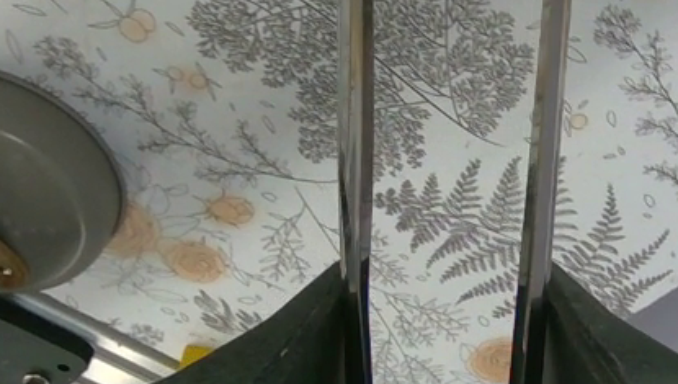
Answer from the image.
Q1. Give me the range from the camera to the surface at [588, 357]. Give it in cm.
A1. 8.6 cm.

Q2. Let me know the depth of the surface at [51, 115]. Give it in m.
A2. 0.302 m.

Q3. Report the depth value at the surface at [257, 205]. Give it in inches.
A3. Depth: 13.1 in.

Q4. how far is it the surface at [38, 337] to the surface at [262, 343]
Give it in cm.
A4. Somewhere around 32.8 cm.

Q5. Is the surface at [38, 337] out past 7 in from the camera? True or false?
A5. True.

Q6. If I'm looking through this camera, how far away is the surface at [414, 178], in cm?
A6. 31.6 cm from the camera.

